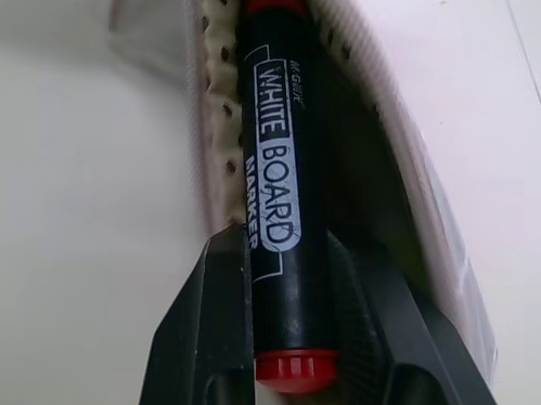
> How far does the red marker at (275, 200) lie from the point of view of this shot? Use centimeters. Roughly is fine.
9
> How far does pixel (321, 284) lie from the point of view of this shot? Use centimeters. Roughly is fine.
8
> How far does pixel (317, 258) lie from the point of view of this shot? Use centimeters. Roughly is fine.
8
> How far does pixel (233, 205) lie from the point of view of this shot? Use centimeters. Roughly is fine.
10
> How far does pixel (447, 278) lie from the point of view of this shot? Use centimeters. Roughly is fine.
8
